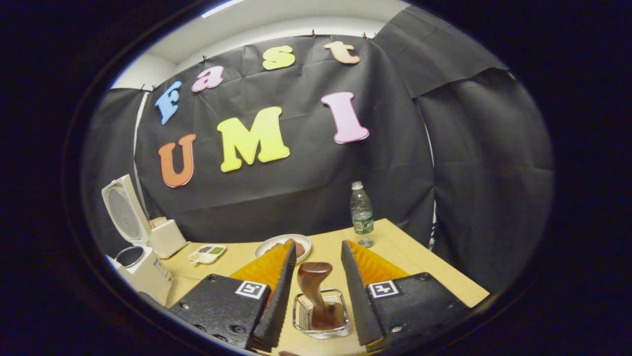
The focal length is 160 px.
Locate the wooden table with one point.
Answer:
[420, 267]

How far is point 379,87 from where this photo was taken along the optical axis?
0.650 meters

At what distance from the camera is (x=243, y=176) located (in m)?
0.682

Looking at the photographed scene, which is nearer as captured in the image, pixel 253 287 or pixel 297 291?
pixel 253 287

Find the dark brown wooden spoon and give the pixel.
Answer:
[316,291]

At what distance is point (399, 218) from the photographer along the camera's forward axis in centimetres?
73.0

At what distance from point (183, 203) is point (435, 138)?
1.376 m

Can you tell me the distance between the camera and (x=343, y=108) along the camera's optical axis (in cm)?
65.1

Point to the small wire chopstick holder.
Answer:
(321,317)

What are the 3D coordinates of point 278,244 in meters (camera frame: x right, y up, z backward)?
(-0.139, -0.264, -0.527)

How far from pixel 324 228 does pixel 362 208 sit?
0.363 meters

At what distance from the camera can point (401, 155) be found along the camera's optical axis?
68.7 cm

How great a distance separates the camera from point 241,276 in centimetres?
7.9

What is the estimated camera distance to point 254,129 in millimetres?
675

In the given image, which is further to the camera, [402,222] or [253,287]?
[402,222]

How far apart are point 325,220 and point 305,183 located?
0.220m

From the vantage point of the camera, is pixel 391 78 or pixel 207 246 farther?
pixel 391 78

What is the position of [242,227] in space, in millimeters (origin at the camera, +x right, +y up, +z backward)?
(-366, -259, -684)

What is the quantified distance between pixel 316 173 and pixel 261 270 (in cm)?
60.3

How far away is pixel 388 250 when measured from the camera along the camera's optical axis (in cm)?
37.1
